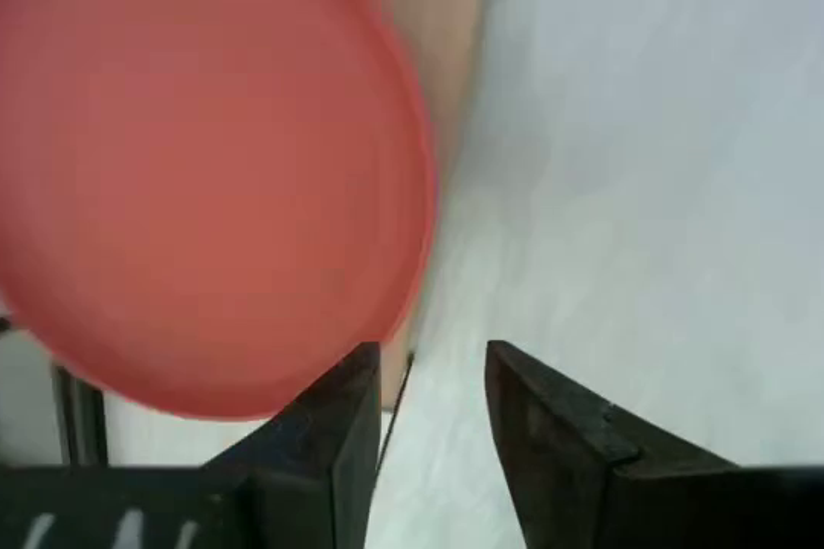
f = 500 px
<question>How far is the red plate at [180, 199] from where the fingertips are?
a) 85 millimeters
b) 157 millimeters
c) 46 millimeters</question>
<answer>b</answer>
